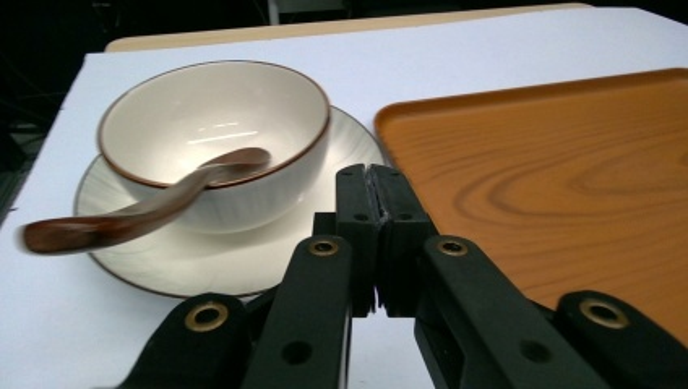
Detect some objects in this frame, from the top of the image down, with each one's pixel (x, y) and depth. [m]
white bowl: [171, 123], 0.210 m
brown wooden tray: [576, 185], 0.256 m
white plate: [171, 260], 0.187 m

